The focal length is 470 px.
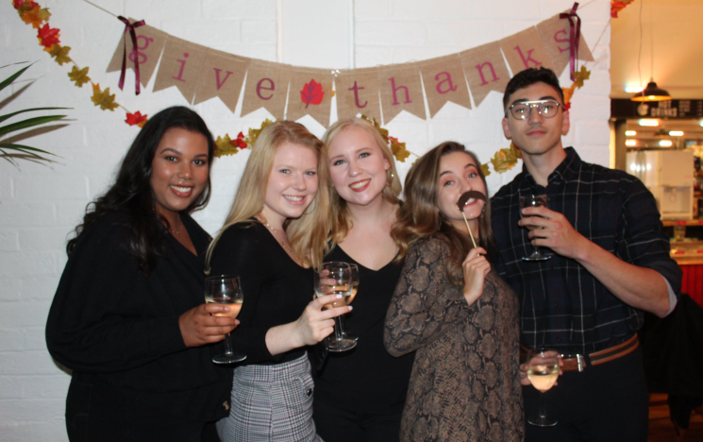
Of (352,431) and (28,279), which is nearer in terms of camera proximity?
(352,431)

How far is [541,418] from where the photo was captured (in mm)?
1905

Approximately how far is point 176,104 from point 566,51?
2079 mm

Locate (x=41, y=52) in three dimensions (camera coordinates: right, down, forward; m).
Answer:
(-1.56, -0.85, 2.38)

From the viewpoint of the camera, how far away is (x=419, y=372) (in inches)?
68.6

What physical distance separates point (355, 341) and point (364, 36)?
5.48ft

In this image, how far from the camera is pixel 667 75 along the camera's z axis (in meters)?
7.30

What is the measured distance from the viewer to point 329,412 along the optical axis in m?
1.84

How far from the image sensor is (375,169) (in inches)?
79.6

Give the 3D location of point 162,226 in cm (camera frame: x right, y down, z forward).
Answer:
(-69, 2, 173)

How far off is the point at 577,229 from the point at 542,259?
0.26 metres

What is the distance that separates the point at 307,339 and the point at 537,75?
1.54 metres

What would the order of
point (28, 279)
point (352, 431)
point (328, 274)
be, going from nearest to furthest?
point (328, 274) < point (352, 431) < point (28, 279)

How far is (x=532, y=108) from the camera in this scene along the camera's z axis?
2.05 m

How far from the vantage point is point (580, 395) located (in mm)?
1889

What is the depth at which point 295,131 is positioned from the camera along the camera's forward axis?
1866 mm

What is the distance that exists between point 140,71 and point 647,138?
8.27 m

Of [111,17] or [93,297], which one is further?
[111,17]

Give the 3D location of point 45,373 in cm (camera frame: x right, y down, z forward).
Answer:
(-156, 78, 239)

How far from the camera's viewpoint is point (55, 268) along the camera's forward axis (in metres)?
2.40

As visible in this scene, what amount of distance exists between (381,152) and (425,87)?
603 mm

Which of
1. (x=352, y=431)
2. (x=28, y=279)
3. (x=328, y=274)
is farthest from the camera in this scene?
(x=28, y=279)

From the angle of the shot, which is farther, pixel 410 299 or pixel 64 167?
pixel 64 167
